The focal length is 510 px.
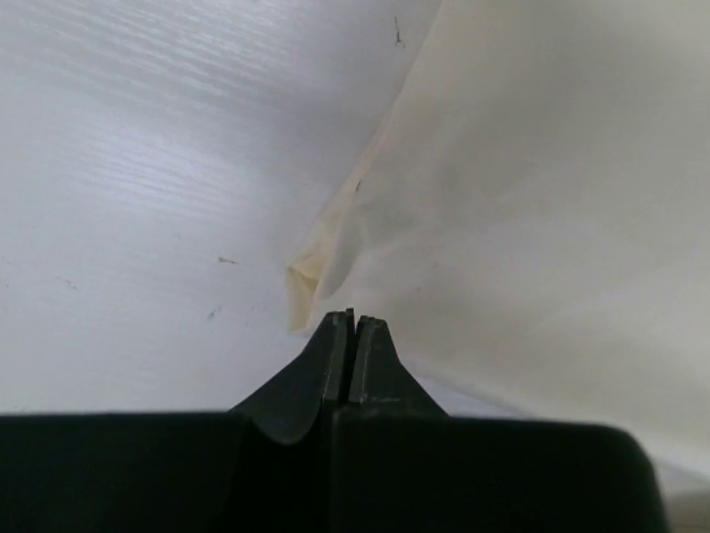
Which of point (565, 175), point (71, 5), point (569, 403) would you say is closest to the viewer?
point (71, 5)

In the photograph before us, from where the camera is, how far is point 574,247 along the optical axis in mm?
177

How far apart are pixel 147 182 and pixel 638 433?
0.235 meters

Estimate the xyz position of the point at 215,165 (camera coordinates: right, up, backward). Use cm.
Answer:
(-4.4, 3.2, -16.4)

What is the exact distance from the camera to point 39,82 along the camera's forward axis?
15.1 cm

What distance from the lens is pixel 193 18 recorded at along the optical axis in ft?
0.462

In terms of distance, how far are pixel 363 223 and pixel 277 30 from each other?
6.5 cm

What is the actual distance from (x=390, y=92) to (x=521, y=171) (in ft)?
0.161

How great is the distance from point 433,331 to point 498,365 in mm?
33

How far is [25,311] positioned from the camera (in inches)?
7.78

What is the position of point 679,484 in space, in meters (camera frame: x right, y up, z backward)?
(0.173, -0.116, -0.260)

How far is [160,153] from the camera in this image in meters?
0.162

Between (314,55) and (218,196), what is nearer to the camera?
(314,55)

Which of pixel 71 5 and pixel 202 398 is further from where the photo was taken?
pixel 202 398

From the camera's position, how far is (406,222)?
0.567 feet

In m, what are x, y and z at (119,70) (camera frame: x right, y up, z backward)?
(-0.068, 0.056, -0.149)

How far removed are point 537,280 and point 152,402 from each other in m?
0.170

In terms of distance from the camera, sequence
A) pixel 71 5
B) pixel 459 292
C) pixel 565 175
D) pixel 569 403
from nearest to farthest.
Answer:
pixel 71 5
pixel 565 175
pixel 459 292
pixel 569 403

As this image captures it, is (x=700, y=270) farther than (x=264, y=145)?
Yes

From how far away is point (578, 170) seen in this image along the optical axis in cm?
16.1

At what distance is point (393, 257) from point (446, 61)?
0.067m

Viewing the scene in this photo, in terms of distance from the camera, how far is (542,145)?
157 millimetres

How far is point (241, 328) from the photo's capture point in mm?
202
